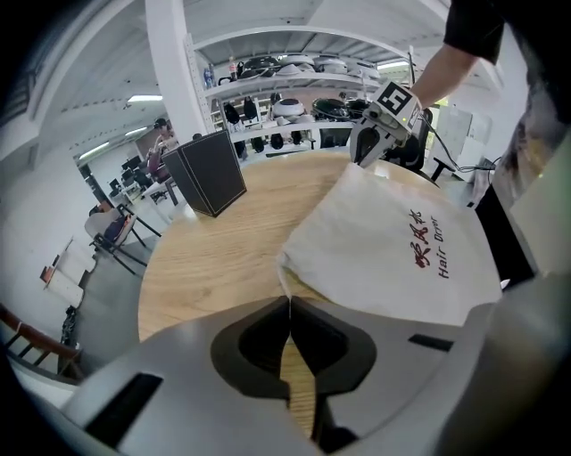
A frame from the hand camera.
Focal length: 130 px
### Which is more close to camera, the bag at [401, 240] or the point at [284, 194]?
That would be the bag at [401, 240].

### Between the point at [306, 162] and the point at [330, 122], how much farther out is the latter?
My estimate is 67.7cm.

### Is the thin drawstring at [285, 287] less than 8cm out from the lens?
No

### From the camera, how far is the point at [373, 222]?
The camera is 14.9cm from the point at [373, 222].

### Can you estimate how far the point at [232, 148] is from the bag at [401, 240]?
27.2cm

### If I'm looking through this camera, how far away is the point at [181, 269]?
14.2cm from the camera.

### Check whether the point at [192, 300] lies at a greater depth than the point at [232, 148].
No

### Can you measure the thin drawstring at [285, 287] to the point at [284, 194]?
Close to 15.8cm.

